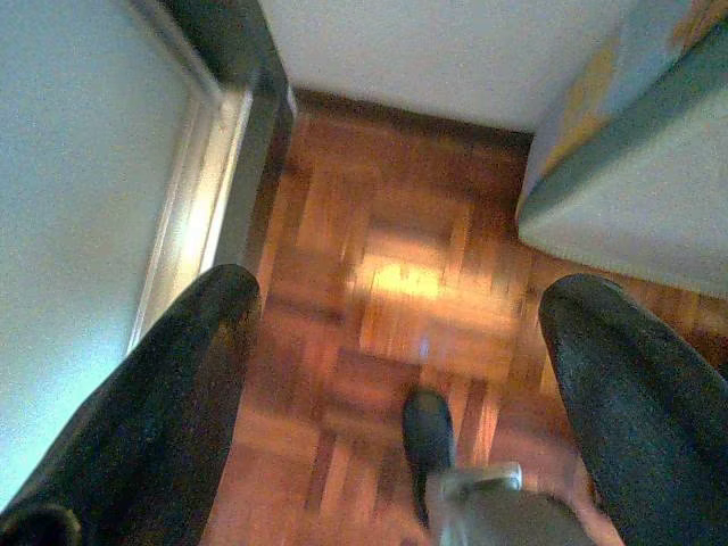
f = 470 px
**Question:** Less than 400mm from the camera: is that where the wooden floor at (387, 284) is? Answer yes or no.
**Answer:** no

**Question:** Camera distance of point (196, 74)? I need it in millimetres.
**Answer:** 544mm

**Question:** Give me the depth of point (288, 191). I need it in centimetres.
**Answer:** 71cm

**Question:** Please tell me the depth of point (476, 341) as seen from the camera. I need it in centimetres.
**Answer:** 67cm

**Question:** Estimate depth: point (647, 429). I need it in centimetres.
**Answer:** 7cm

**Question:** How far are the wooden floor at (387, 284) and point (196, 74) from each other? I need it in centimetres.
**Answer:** 37cm

